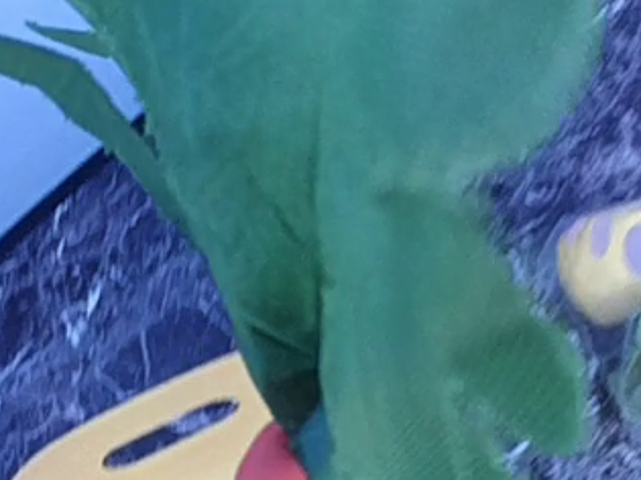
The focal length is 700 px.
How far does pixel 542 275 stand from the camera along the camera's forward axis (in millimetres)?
448

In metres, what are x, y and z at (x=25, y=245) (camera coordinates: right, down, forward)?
(-0.230, 0.007, 0.512)

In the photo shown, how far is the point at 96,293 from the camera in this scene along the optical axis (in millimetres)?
485

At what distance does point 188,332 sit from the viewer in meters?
0.46

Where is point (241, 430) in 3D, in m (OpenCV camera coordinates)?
(-0.045, 0.107, 0.384)

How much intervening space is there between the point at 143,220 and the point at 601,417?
0.35 m

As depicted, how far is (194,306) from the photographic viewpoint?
0.47 m

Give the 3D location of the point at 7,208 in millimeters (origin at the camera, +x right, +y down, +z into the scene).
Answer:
(-252, -22, 524)

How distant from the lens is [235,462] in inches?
16.06

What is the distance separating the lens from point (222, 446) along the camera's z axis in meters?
0.39

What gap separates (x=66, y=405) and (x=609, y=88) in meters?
0.47

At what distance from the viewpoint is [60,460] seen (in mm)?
323

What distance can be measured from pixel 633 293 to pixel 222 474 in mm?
262

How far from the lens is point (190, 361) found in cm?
45.4

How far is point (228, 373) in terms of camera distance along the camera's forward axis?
331 millimetres
